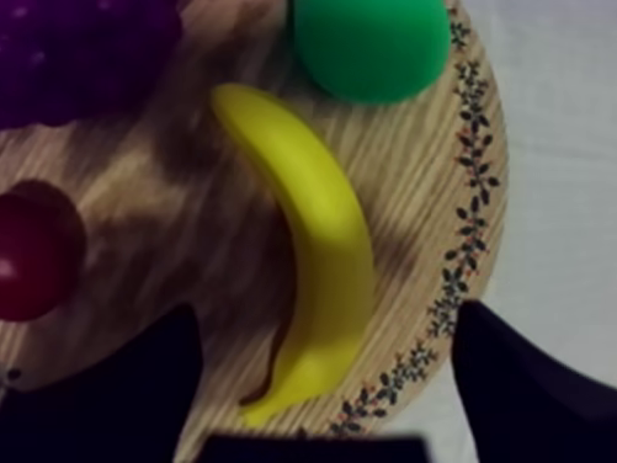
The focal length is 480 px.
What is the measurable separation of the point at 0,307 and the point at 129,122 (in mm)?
91

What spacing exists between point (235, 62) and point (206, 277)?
3.71 inches

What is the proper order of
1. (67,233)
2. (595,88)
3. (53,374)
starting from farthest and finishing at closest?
(595,88) > (53,374) > (67,233)

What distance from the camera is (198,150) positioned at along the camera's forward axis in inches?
7.76

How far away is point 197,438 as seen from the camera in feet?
0.67

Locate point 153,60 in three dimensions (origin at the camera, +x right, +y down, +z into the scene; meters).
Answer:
(-0.054, -0.058, 0.152)

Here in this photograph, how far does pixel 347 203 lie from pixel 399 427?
14.5 centimetres

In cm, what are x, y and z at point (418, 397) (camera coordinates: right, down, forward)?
(6.1, 9.4, 25.4)

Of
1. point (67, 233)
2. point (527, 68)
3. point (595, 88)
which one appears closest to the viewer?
point (67, 233)

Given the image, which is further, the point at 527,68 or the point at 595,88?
the point at 595,88

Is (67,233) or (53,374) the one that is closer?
(67,233)

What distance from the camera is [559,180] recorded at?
0.27m

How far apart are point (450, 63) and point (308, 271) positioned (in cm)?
12.9

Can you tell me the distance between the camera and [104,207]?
0.611 feet

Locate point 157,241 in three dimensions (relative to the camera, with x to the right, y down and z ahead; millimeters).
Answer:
(-64, 4, 196)

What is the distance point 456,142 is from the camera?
0.759 ft

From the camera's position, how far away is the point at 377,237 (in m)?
0.23

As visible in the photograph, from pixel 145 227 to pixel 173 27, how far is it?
0.08 meters

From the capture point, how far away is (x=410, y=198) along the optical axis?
22.8 centimetres

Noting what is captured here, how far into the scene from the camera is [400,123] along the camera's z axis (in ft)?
0.73

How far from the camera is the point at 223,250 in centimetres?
20.5

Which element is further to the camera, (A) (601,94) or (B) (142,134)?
(A) (601,94)

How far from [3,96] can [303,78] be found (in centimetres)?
12.8
